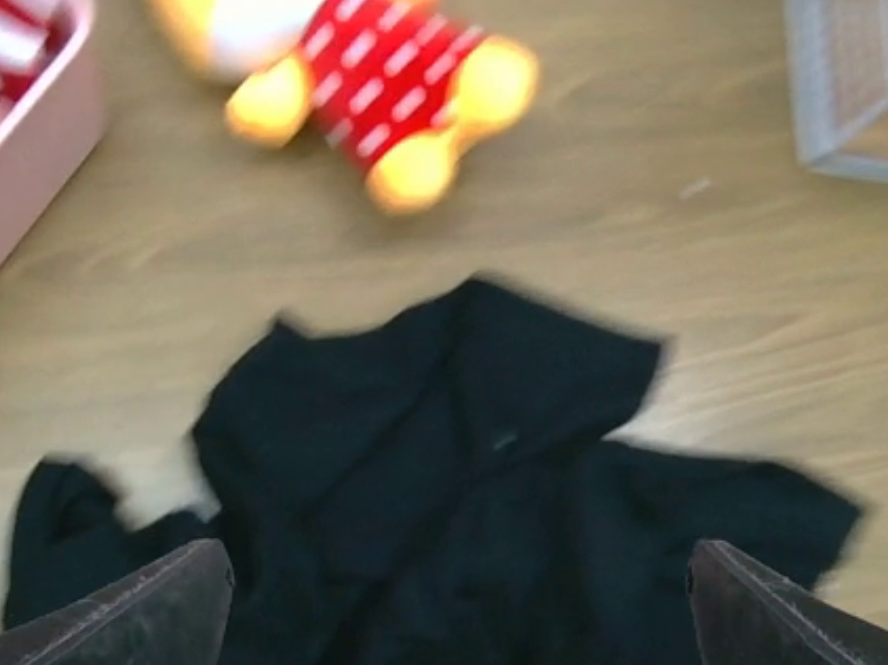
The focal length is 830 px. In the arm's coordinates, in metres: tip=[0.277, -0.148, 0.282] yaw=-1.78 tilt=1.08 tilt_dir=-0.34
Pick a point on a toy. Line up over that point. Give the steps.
Toy: pixel (323, 30)
Where the gripper would land: (351, 594)
Error right in the picture: about -0.025 m
Error up in the picture: about 0.253 m
Picture right, in the arm's axes = (cos(yaw), sin(yaw)) = (cos(-1.78), sin(-1.78)) = (-0.208, -0.978)
Picture up, in the arm's axes = (-sin(yaw), cos(yaw)) = (0.978, -0.208)
Move = error right * picture right + error up * picture up = -0.025 * (-0.208, -0.978) + 0.253 * (0.978, -0.208) = (0.253, -0.028) m
Target = tip + move = (0.277, -0.148) + (0.253, -0.028) = (0.530, -0.176) m
Distance to move = sqrt(0.253^2 + (-0.028)^2) = 0.255 m
Already lined up (within 0.02 m)? 0.255 >= 0.02, so no
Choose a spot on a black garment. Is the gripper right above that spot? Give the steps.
Black garment: pixel (458, 606)
Where the gripper would land: (351, 594)
Error right in the picture: about 0.047 m
Error up in the picture: about -0.005 m
Picture right, in the arm's axes = (cos(yaw), sin(yaw)) = (cos(-1.78), sin(-1.78)) = (-0.208, -0.978)
Picture up, in the arm's axes = (-sin(yaw), cos(yaw)) = (0.978, -0.208)
Move = error right * picture right + error up * picture up = 0.047 * (-0.208, -0.978) + (-0.005) * (0.978, -0.208) = (-0.015, -0.045) m
Target = tip + move = (0.277, -0.148) + (-0.015, -0.045) = (0.262, -0.193) m
Distance to move = sqrt((-0.015)^2 + (-0.045)^2) = 0.047 m
Lined up (within 0.02 m)? 0.047 >= 0.02, so no
